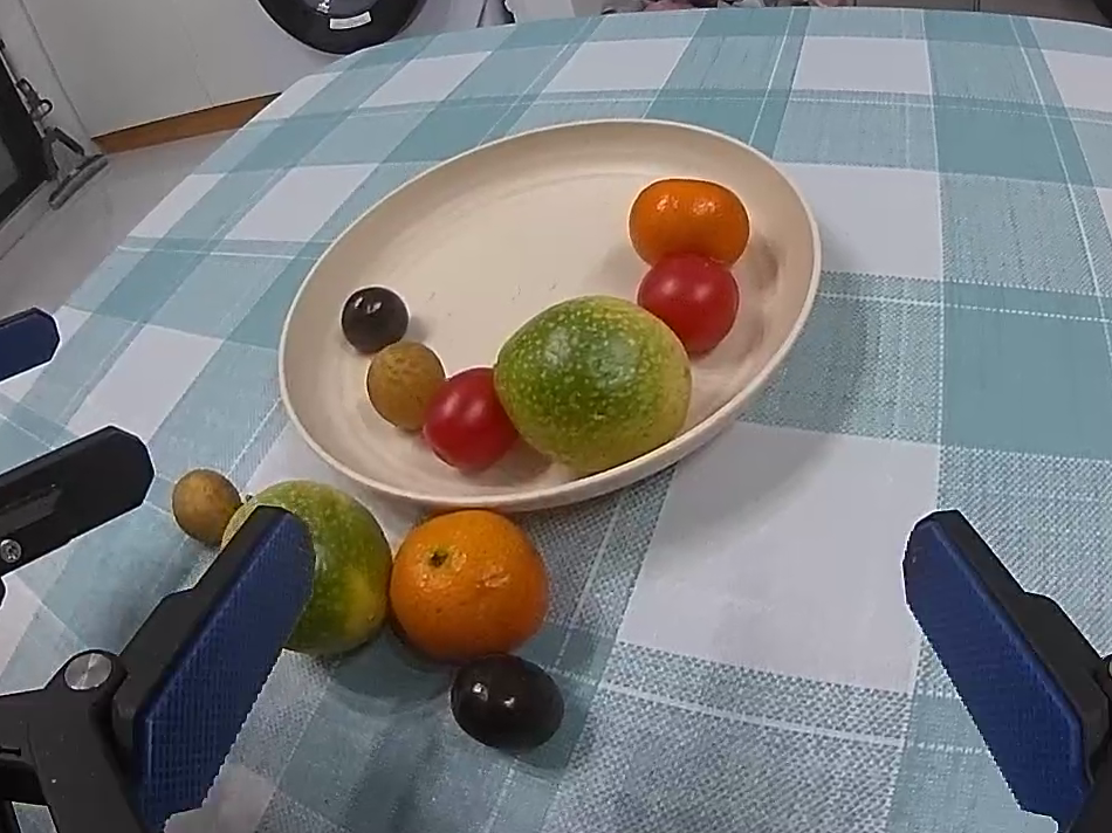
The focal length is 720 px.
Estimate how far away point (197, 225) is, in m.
0.413
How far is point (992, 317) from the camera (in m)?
0.225
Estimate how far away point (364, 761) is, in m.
0.159
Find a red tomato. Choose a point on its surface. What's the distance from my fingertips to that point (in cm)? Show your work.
Where the fingertips would meet: pixel (612, 516), depth ~ 12.9 cm
Red tomato: pixel (690, 295), depth ~ 22.3 cm
Forward = object depth - fingertip depth = 22.3 - 12.9 = 9.4 cm
Right of the fingertips ~ 2.5 cm
Down from the fingertips ~ -4.4 cm
Distance = sqrt(forward**2 + right**2 + down**2) = sqrt(9.4**2 + 2.5**2 + (-4.4)**2) = 10.7 cm
